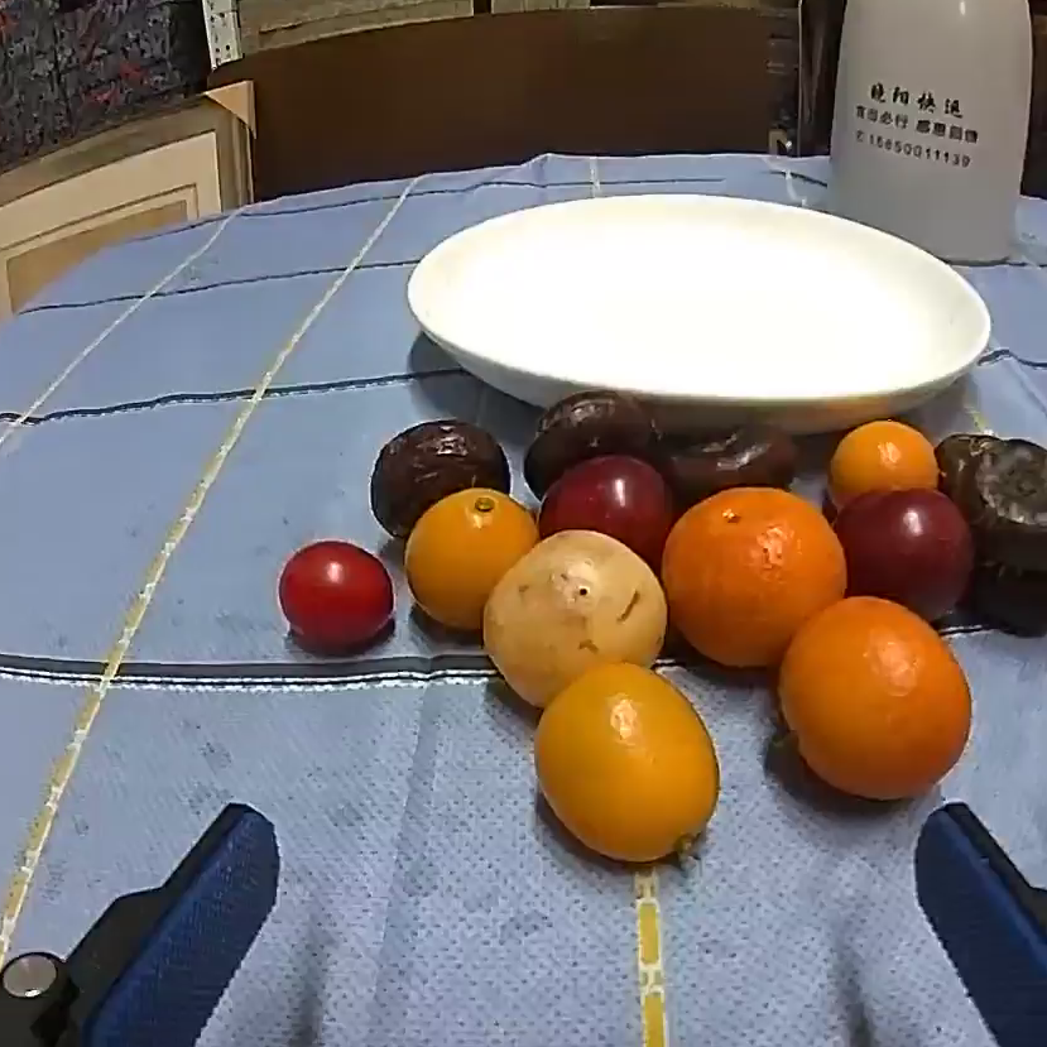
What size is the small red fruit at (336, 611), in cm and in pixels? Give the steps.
Real size ≈ 3.0 cm
Endpoints: (336, 541), (336, 654)
Size in the image = 654 - 541 = 113 px
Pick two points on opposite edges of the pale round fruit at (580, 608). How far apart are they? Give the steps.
Real size ≈ 4.3 cm
Endpoints: (484, 646), (657, 579)
Size in the image = sqrt((657 - 484)^2 + (646 - 579)^2) = 186 px
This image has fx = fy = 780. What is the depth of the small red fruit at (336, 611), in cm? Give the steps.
Distance from the camera = focal length * real size / size in the image = 780 * 3.0 / 113 = 20.7 cm
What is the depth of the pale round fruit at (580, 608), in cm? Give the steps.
Distance from the camera = focal length * real size / size in the image = 780 * 4.3 / 186 = 18.0 cm
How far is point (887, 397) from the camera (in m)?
0.237
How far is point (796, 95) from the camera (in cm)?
103.9
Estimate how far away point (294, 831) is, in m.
0.167
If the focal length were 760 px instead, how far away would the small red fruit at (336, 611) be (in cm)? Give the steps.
Distance from the camera = focal length * real size / size in the image = 760 * 3.0 / 113 = 20.2 cm
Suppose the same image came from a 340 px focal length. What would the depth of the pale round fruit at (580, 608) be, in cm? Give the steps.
Distance from the camera = focal length * real size / size in the image = 340 * 4.3 / 186 = 7.9 cm
